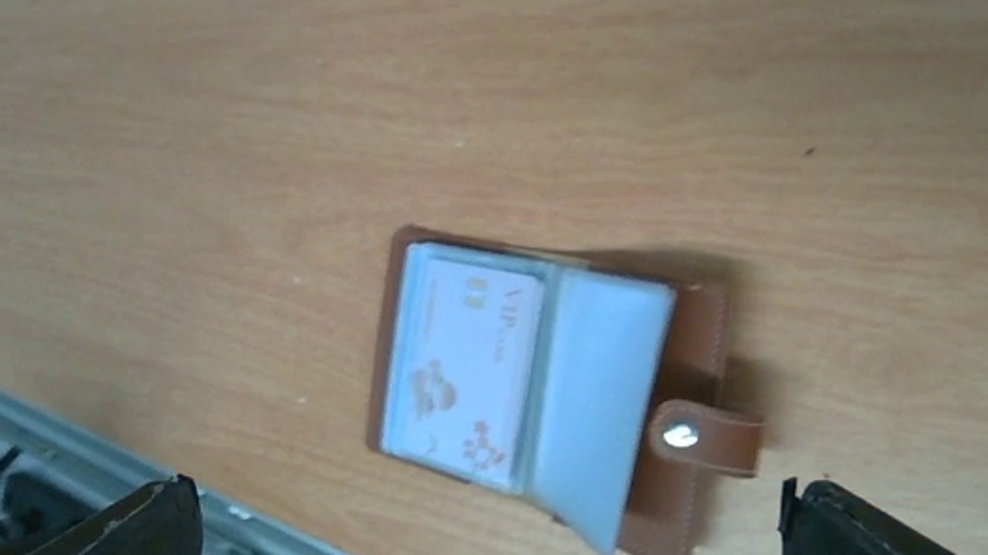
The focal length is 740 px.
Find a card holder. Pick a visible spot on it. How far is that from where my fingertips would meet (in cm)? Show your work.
Where the fingertips would meet: at (490, 520), depth ≈ 9.5 cm
Card holder: at (623, 428), depth ≈ 25.1 cm
Forward = object depth − fingertip depth = 25.1 − 9.5 = 15.6 cm
Right of the fingertips ≈ 4.6 cm
Down from the fingertips ≈ 2.4 cm
Straight-line distance = √(forward² + right² + down²) = √(15.6² + 4.6² + 2.4²) = 16.4 cm
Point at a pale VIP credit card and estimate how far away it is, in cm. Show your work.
Location: (467, 340)
Edges: (446, 467), (480, 267)
Size in the image = √((480 − 446)² + (467 − 267)²) = 203 px
True size ≈ 8.6 cm
Depth = focal length × true size ÷ size in the image = 740 × 8.6 ÷ 203 = 31.3 cm
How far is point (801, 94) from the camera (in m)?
0.256
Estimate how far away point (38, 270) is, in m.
0.499
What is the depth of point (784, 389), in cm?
25.6
